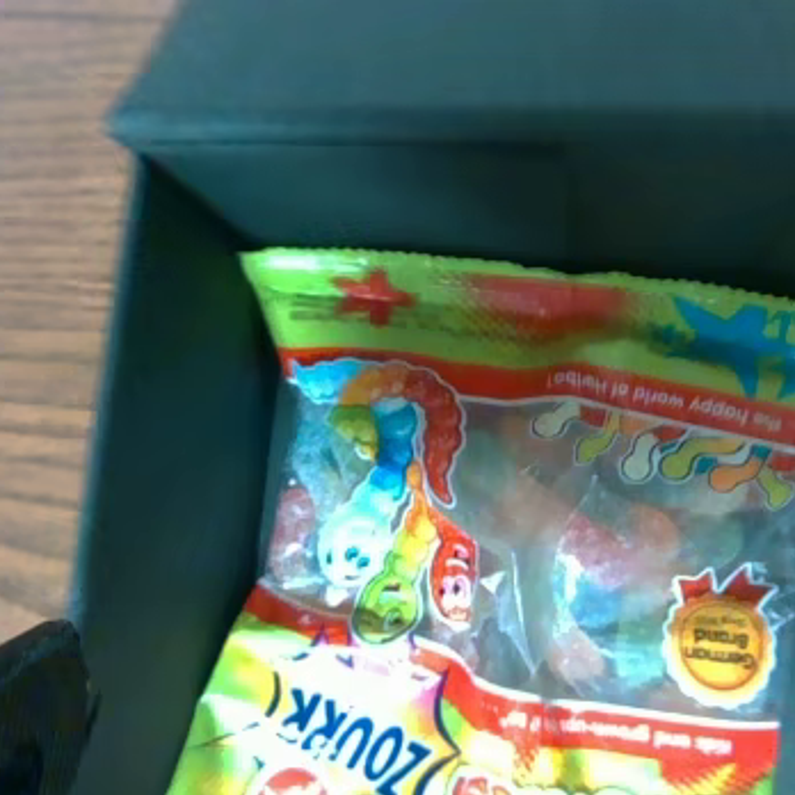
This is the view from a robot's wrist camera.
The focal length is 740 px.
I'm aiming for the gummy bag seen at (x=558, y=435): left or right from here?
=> Right
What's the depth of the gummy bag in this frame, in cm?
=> 16.5 centimeters
